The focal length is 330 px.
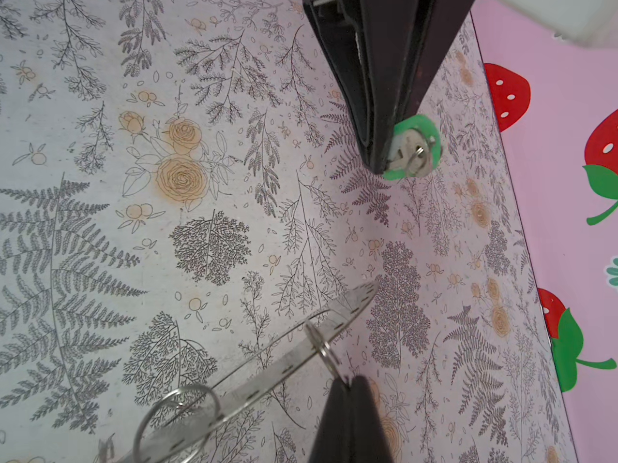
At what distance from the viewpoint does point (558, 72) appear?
50.6 centimetres

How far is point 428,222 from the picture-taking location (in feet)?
1.362

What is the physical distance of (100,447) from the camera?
0.230 meters

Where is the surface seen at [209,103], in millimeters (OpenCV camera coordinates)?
(-93, -115, 320)

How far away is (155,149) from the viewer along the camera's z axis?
28.8cm

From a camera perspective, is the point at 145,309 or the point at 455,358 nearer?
the point at 145,309

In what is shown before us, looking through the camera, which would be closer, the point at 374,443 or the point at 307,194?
the point at 374,443

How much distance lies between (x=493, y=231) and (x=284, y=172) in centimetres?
34.4

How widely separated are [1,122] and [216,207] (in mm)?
147

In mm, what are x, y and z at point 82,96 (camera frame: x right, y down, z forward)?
(-175, -100, 275)

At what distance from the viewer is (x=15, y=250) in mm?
236

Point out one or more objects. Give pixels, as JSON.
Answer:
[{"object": "keyring", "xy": [273, 377]}]

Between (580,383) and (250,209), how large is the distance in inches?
21.50

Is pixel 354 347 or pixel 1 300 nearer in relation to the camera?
pixel 1 300

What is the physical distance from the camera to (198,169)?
30.0 centimetres

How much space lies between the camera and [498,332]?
423 mm

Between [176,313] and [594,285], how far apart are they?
1.849 ft

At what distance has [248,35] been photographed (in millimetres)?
360
